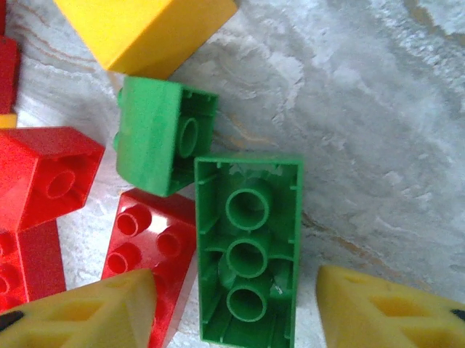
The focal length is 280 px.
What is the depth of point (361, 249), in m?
0.100
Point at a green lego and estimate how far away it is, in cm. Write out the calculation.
Pixel: (167, 116)
Endpoints: (153, 194), (170, 82)
Size in the image = √((170 - 153)² + (194 - 82)²) = 113 px
Physical size ≈ 3.1 cm
Depth = focal length · physical size / size in the image = 280 · 3.1 / 113 = 7.7 cm
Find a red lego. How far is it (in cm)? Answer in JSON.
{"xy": [49, 163], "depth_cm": 9.5}
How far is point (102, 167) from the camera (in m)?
0.121
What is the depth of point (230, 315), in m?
0.099
